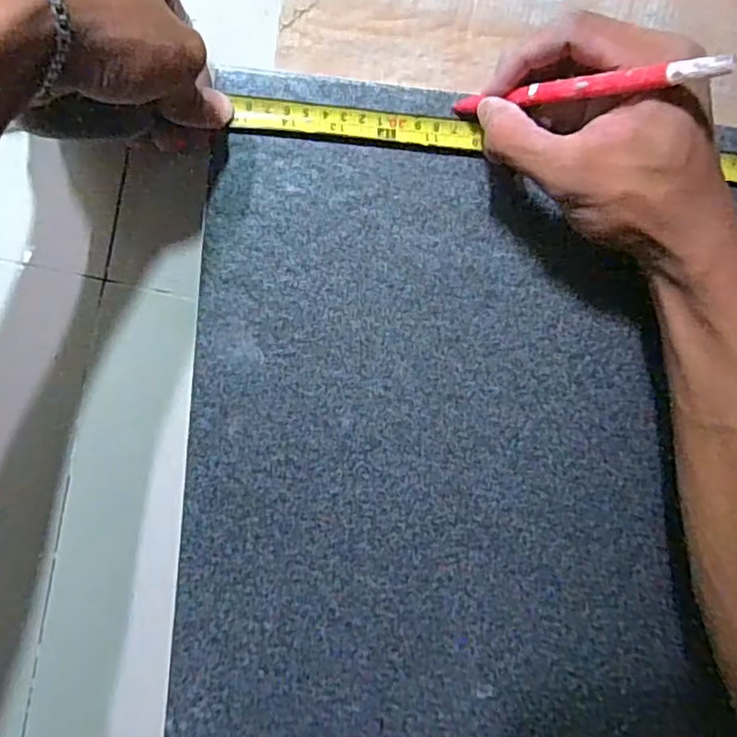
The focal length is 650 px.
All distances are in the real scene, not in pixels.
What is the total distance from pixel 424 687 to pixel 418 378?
0.187 m

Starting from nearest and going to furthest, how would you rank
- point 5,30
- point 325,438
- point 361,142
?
point 5,30
point 361,142
point 325,438

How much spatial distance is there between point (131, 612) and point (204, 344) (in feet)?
0.559

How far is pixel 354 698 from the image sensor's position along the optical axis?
412mm

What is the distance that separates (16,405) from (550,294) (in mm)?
309

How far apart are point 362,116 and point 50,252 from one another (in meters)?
0.188

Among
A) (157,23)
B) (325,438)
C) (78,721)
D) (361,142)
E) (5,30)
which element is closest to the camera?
(5,30)

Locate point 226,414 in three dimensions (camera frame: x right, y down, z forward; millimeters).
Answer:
(-80, 24, 364)

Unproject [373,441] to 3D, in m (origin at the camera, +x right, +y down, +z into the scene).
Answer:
(0.002, 0.039, 0.375)

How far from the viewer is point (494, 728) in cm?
42.4

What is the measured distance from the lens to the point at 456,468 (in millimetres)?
384

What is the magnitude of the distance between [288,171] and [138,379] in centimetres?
14.7

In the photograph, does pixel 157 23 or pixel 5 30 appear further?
pixel 157 23

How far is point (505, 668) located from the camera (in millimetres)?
417

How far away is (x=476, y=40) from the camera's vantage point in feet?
1.079

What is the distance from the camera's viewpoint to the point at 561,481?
392mm

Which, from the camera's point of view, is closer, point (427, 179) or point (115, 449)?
point (427, 179)

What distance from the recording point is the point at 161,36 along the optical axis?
24.1 cm

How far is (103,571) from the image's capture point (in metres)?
0.397

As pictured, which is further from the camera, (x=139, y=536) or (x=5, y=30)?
(x=139, y=536)

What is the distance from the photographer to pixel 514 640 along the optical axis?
413 millimetres

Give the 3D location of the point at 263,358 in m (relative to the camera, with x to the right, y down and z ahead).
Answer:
(-0.058, -0.007, 0.359)

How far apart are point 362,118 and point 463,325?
4.98 inches
